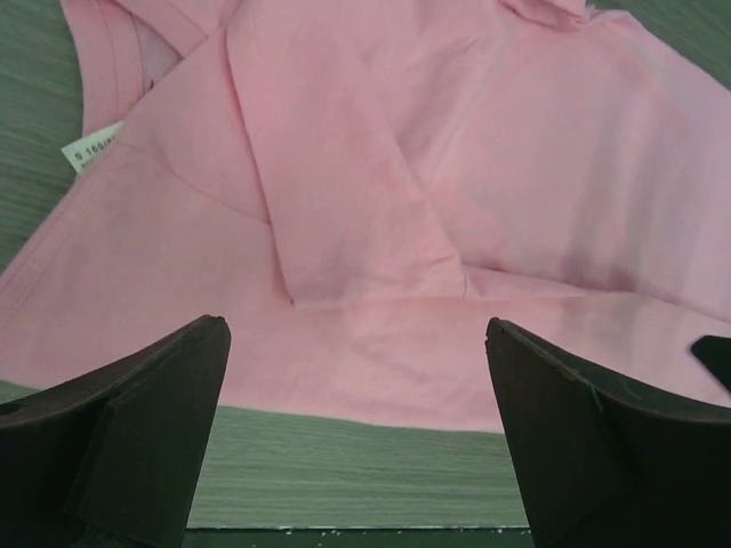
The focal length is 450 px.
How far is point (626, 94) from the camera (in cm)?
32.3
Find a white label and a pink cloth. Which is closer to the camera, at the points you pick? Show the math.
White label: at (82, 151), depth ~ 19.9 cm
Pink cloth: at (359, 179), depth ~ 25.2 cm
Comparison: 19.9 < 25.2
Answer: white label
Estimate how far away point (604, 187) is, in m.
0.325
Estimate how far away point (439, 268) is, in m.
0.279
